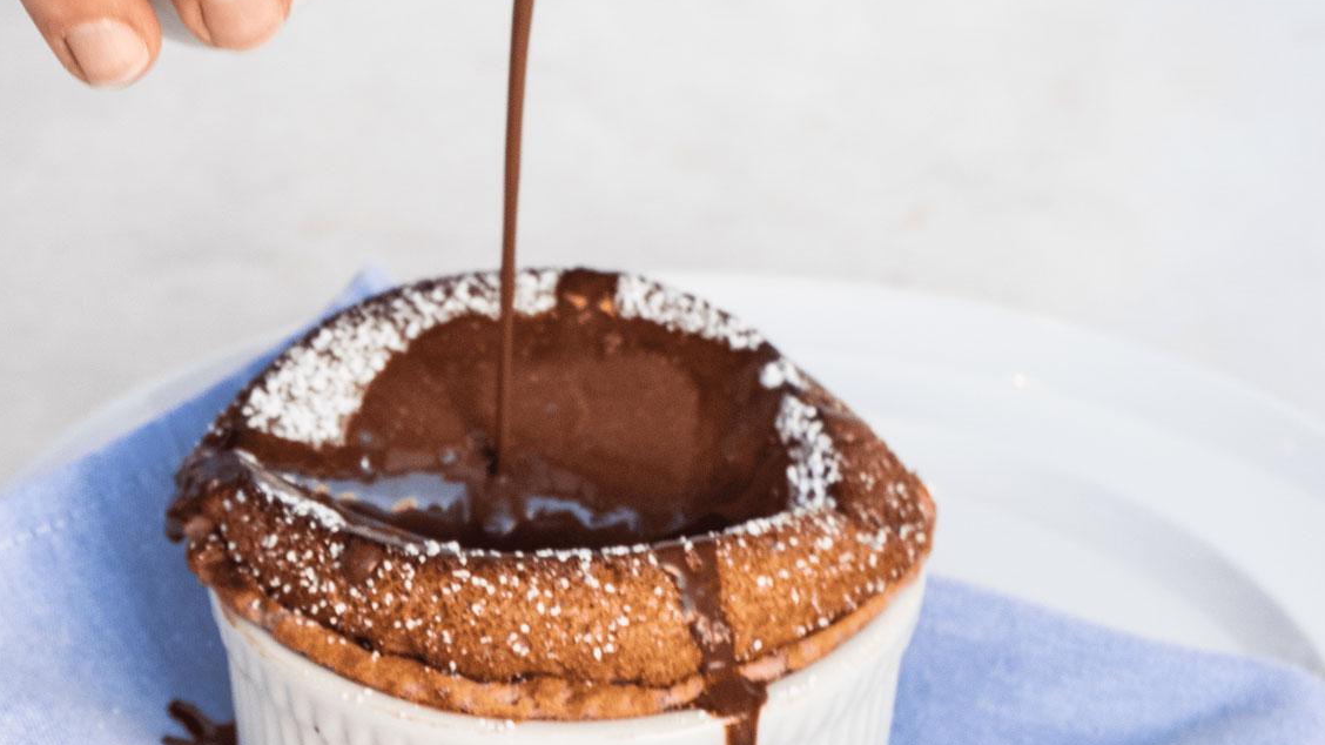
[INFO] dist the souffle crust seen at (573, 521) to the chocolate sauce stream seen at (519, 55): 63 mm.
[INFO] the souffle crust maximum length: 102 mm.
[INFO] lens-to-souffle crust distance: 391 mm.
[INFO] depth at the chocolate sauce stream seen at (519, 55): 385 mm.
